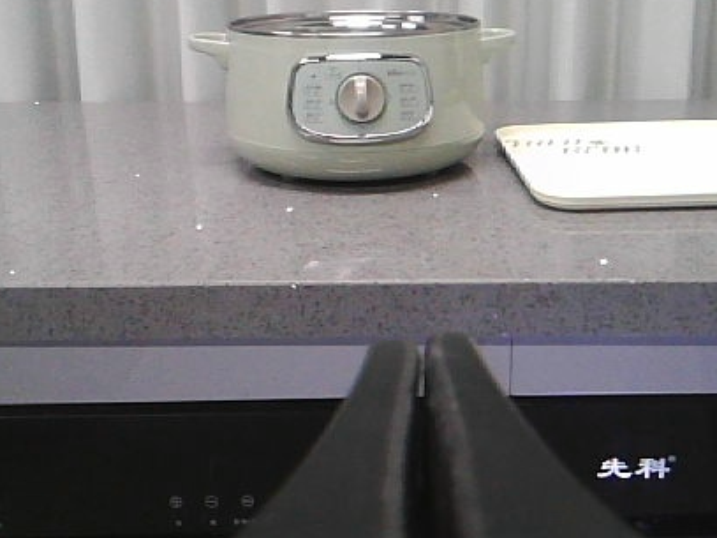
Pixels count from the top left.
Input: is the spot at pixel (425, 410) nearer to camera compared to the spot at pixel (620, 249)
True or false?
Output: True.
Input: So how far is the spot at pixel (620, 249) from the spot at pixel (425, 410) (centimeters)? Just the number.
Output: 52.8
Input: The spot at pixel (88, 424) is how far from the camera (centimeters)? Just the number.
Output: 61.6
